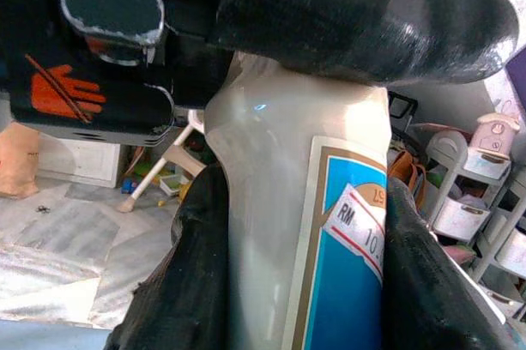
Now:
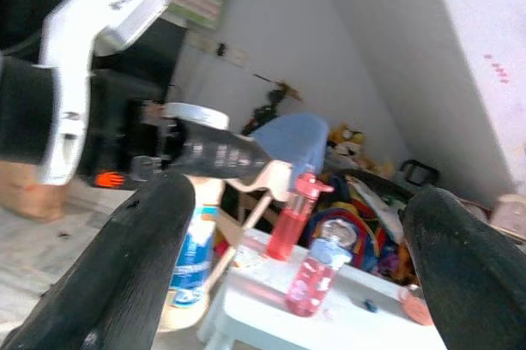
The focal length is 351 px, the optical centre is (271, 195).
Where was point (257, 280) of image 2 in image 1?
hidden
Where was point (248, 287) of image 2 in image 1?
hidden
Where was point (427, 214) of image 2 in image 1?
on the gripper
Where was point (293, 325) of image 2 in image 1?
hidden
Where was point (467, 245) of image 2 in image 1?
on the gripper
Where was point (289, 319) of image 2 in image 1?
hidden
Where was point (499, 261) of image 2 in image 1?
on the gripper
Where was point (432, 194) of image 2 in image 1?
on the gripper
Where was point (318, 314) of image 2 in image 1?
hidden
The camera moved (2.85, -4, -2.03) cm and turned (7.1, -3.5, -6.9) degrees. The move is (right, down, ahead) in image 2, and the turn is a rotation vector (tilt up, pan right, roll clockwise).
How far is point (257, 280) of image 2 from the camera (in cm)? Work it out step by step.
Same point in image 1: hidden, so can't triangulate
Depth by eye ≈ 86.6 cm
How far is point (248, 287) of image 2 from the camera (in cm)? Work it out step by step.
Same point in image 1: hidden, so can't triangulate
Depth by eye ≈ 81.9 cm
